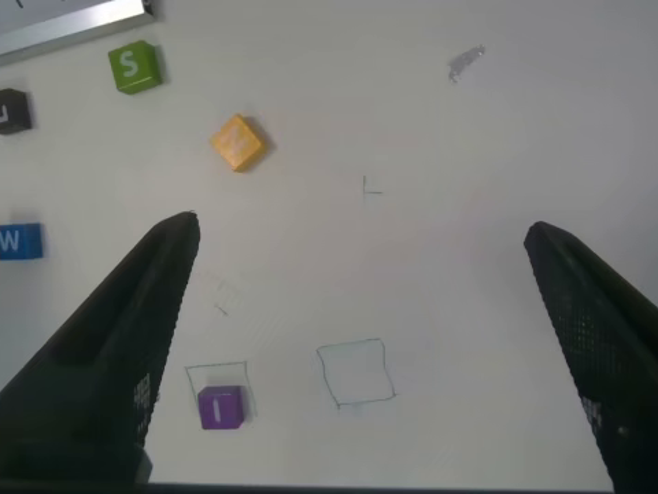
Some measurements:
Please work out how wide the green square located at (x=133, y=59) is.
(A) 61 millimetres
(B) 113 millimetres
(C) 18 millimetres
(D) 33 millimetres
Answer: (D)
the depth at the block located at (x=6, y=115)?
(A) 345 millimetres
(B) 174 millimetres
Answer: (A)
If I'm looking through this camera, how far away is the green square located at (x=133, y=59)?
(A) 322 millimetres
(B) 1433 millimetres
(C) 529 millimetres
(D) 871 millimetres
Answer: (A)
need distance the block located at (x=6, y=115) to the green square located at (x=133, y=59)
(A) 68 millimetres
(B) 118 millimetres
Answer: (B)
